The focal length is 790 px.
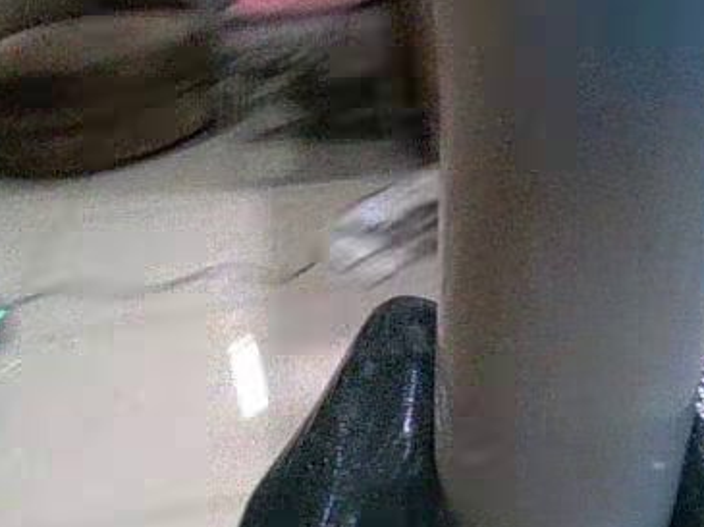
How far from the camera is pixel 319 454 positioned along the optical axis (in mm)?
64

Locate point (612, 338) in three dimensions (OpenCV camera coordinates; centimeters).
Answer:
(1.8, 0.5, 5.3)

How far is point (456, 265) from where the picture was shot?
0.06 m

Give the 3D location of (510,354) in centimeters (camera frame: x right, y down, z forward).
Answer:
(1.1, 0.6, 5.5)

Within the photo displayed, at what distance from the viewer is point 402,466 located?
0.201 feet

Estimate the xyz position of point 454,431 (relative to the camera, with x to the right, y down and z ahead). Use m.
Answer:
(0.008, 0.013, 0.062)

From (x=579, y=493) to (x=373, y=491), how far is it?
16 millimetres

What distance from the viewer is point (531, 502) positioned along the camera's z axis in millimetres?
59

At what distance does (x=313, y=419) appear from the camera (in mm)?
74

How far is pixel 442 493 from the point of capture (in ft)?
0.21

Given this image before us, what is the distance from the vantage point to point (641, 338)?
0.173 ft

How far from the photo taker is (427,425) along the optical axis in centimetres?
6.5

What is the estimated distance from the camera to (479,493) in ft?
0.20
